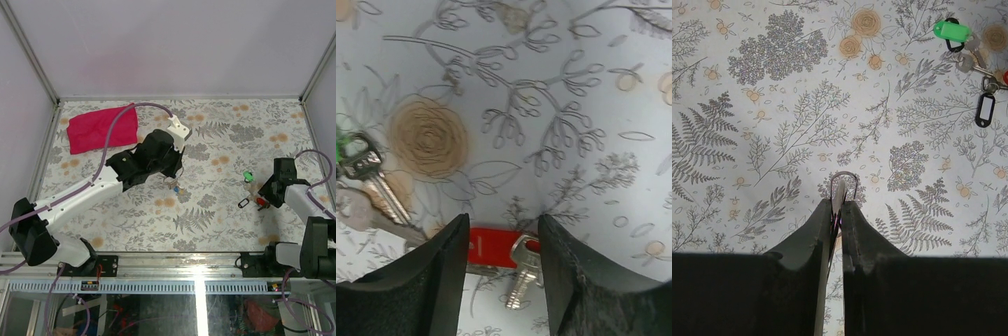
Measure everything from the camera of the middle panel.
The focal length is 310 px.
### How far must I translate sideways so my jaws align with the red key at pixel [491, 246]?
0.7 cm to the left

